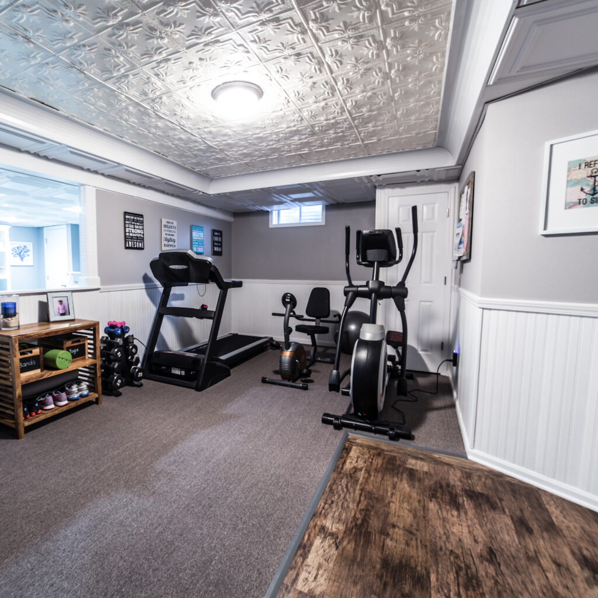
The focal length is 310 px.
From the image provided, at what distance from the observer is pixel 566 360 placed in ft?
5.61

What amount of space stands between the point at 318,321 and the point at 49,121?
3292 millimetres

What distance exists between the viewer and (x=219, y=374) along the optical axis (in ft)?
11.5

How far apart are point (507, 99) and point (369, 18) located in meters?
0.96

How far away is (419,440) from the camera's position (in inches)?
91.0

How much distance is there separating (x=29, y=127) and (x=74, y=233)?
6.14 metres

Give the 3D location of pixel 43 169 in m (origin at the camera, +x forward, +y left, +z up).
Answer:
(2.92, 2.39, 1.21)

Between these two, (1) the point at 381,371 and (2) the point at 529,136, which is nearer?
(2) the point at 529,136

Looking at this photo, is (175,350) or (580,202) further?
(175,350)

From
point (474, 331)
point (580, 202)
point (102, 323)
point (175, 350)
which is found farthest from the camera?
point (175, 350)

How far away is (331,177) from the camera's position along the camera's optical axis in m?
3.61

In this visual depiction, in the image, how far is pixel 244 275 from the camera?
5785 mm

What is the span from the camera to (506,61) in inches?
60.0

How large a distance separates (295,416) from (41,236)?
8.87 meters

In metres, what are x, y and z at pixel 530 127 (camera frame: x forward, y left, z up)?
(1.78, -1.31, 0.97)

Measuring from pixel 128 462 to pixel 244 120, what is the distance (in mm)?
2659

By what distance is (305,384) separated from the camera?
10.8ft

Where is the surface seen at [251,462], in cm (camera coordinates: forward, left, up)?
(203, 31, -106)

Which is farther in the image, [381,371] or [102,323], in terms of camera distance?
[102,323]

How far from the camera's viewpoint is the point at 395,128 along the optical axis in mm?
2699

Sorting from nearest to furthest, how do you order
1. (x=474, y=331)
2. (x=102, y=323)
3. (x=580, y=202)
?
(x=580, y=202) < (x=474, y=331) < (x=102, y=323)

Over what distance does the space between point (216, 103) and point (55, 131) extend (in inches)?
53.8

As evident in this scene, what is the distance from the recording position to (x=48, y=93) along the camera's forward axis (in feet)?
7.13
